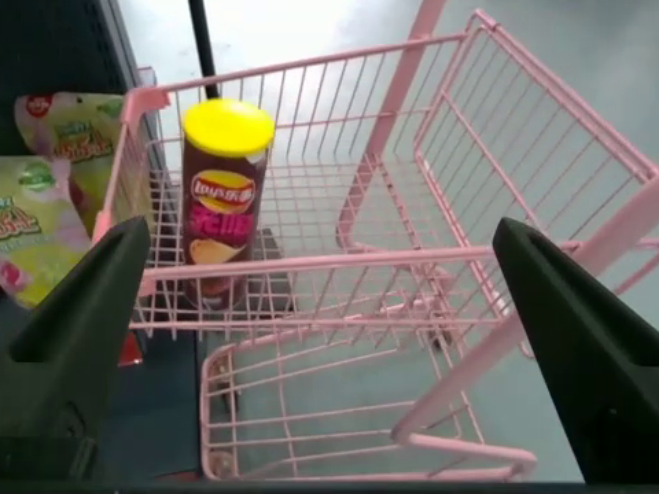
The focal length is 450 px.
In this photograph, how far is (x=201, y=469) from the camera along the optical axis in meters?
0.805

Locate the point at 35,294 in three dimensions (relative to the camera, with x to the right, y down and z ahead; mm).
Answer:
(-372, 60, 536)

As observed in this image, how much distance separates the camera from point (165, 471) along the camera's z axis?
795 mm

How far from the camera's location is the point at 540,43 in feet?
7.953

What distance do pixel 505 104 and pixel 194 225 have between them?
1883 mm

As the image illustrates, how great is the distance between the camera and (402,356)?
1.077m

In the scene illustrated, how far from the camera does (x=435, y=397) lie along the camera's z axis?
528mm

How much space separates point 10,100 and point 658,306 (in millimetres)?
1568

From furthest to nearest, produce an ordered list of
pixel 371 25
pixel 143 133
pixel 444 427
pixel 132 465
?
pixel 371 25
pixel 444 427
pixel 132 465
pixel 143 133

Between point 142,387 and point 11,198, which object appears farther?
point 142,387

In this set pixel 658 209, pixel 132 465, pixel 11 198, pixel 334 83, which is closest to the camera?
pixel 658 209

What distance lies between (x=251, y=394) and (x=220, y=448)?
0.163 meters

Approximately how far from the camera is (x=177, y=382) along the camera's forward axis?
0.906 metres

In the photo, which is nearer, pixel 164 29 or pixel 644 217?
pixel 644 217

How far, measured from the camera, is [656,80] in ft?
7.250

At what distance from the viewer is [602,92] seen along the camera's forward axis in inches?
83.56

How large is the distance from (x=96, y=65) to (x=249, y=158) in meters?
0.398

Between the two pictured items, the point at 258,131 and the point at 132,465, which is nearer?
the point at 258,131

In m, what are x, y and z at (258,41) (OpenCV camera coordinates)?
(-0.365, -1.050, 2.284)

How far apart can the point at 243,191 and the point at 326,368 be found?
0.769 meters

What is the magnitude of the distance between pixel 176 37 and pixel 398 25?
1188 mm

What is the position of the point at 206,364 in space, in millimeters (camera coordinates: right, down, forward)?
(-256, 245, 916)

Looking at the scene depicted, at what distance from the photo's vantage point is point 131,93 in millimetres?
518
